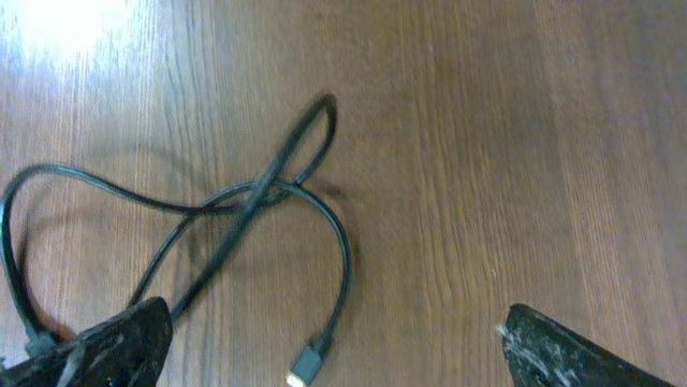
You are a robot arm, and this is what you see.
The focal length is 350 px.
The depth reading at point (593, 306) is 23.0cm.
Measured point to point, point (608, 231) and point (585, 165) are 4.8cm apart.
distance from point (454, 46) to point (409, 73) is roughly 4.1cm
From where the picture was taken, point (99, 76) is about 24.4cm away.
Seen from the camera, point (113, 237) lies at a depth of 22.7cm.
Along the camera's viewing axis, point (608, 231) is 23.9cm out.
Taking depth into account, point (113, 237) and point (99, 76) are 11.4cm apart.
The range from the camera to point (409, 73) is 25.3cm.
